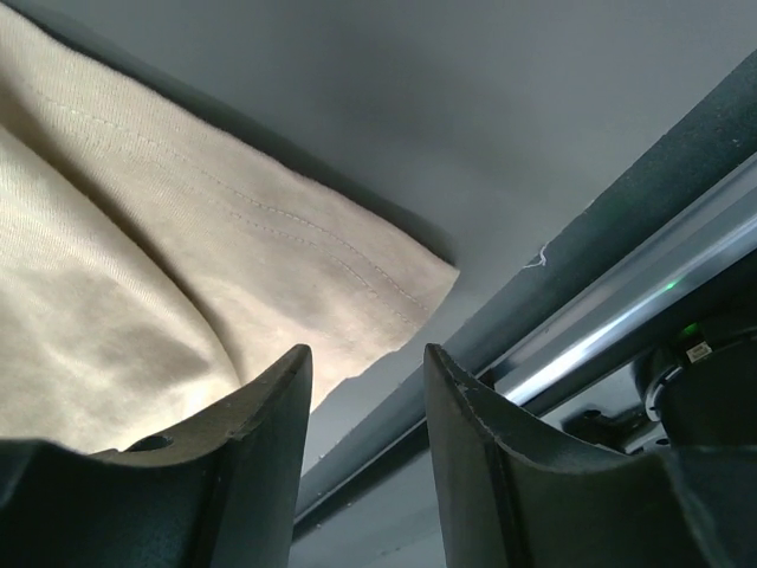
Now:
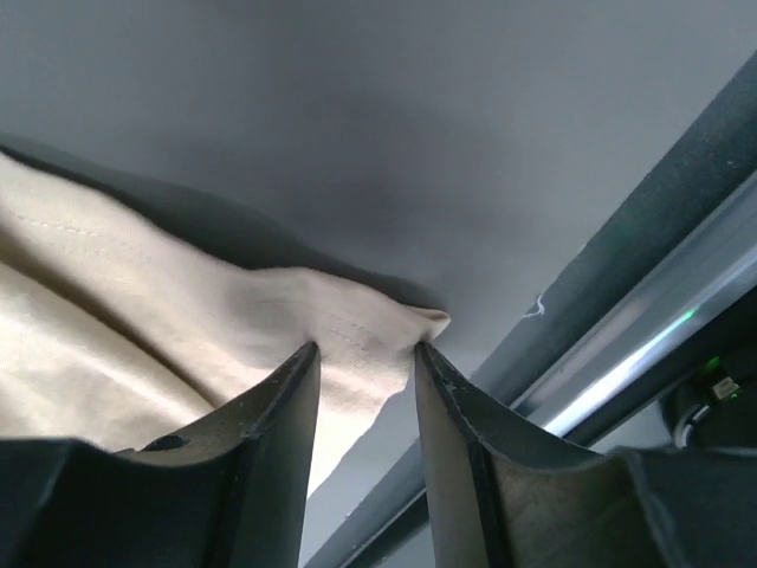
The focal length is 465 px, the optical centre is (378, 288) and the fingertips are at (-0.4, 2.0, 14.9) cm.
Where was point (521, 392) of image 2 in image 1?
[504, 349]
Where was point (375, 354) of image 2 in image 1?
[384, 296]
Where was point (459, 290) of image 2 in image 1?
[470, 232]
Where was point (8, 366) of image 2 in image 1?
[9, 263]
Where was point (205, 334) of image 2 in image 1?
[215, 251]
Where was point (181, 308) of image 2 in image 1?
[195, 220]
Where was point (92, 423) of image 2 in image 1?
[90, 329]
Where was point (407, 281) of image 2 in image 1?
[421, 216]
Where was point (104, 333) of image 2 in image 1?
[115, 236]
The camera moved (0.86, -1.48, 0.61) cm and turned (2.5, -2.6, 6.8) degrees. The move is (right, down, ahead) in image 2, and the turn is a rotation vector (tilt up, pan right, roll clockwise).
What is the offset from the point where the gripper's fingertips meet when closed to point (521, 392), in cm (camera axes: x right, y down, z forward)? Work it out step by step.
Same point in image 1: (504, 349)
Lens distortion: small
With the camera's turn undone = (504, 349) rotated by (-2.5, 2.6, -6.8) degrees = (535, 354)
Shift in y = 354 - 392 = -38 px
Pixels from centre = 354 - 288 = 66 px
Depth = (focal length · move down - pixels from centre · move ahead) / shift = (465 · (-1.48) - 66 · 0.61) / (-38) = (-688.2 - 40.26) / (-38) = -728.46 / (-38) = 19.2 cm
Right of the camera = (x - centre x) · depth / focal length = (521 - 378) · 19.2 / 465 = 5.9 cm
Down from the camera = (y - centre y) · depth / focal length = (392 - 288) · 19.2 / 465 = 4.3 cm
From the fingertips = (right, down, depth) - fingertips = (5.9, 4.3, 19.2) - (-0.4, 2.0, 14.9) = (6.3, 2.3, 4.3) cm
Between the fingers? no
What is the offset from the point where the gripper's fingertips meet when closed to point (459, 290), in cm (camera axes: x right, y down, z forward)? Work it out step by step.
Same point in image 1: (470, 232)
Lens distortion: small
With the camera's turn undone = (470, 232) rotated by (-2.5, 2.6, -6.8) degrees = (485, 240)
Shift in y = 240 - 290 = -50 px
Pixels from centre = 240 - 288 = -48 px
Depth = (focal length · move down - pixels from centre · move ahead) / shift = (465 · (-1.48) - (-48) · 0.61) / (-50) = (-688.2 - (-29.28)) / (-50) = -658.92 / (-50) = 13.2 cm
Right of the camera = (x - centre x) · depth / focal length = (459 - 378) · 13.2 / 465 = 2.3 cm
Down from the camera = (y - centre y) · depth / focal length = (290 - 288) · 13.2 / 465 = 0.1 cm
From the fingertips = (right, down, depth) - fingertips = (2.3, 0.1, 13.2) - (-0.4, 2.0, 14.9) = (2.7, -1.9, -1.7) cm
Between the fingers? no
